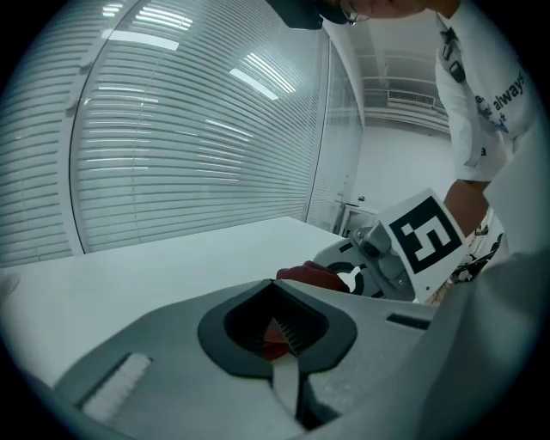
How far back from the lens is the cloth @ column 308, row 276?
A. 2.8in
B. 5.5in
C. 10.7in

B

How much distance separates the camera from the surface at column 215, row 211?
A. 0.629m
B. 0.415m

B

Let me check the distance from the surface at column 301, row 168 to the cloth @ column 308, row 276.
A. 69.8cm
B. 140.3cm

A

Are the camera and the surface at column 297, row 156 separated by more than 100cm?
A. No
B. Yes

A

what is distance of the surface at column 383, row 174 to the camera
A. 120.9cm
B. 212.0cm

B

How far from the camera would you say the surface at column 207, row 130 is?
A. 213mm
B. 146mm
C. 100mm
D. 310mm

D

